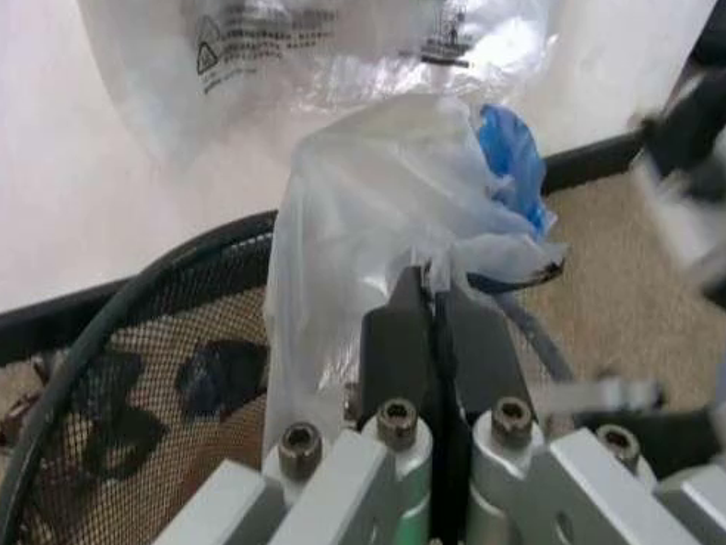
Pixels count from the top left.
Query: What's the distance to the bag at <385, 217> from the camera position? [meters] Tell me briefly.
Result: Close to 0.16 metres.
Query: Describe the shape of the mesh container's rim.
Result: The rim is rounded, curving in a smooth arc.
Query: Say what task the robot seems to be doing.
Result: The robot seems to be picking up or moving a piece of plastic near a mesh bin.
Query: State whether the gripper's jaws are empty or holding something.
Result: Holding something
